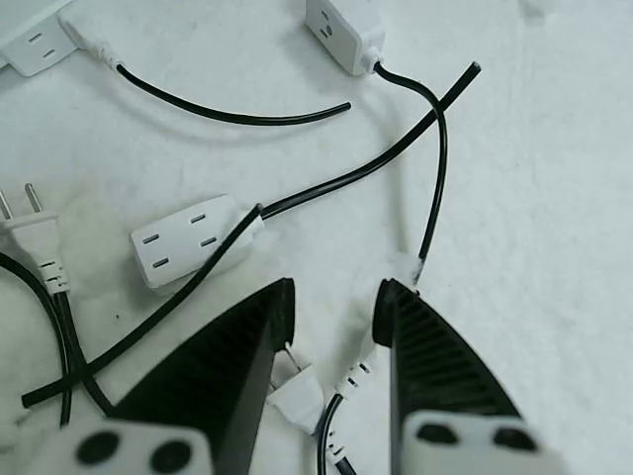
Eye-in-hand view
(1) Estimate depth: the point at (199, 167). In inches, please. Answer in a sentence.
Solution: The point at (199, 167) has a depth from the camera of 8.8 inches.
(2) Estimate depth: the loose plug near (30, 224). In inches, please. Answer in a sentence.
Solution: The loose plug near (30, 224) has a depth from the camera of 7.8 inches.
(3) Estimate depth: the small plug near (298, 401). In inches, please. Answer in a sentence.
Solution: The small plug near (298, 401) has a depth from the camera of 7.0 inches.
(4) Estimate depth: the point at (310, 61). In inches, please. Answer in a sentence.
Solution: The point at (310, 61) has a depth from the camera of 9.7 inches.
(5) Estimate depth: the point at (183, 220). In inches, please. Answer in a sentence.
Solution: The point at (183, 220) has a depth from the camera of 7.6 inches.
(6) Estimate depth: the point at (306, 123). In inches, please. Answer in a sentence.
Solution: The point at (306, 123) has a depth from the camera of 9.2 inches.
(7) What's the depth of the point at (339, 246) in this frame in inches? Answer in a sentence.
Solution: Relative to the camera, the point at (339, 246) sits at a depth of 8.4 inches.
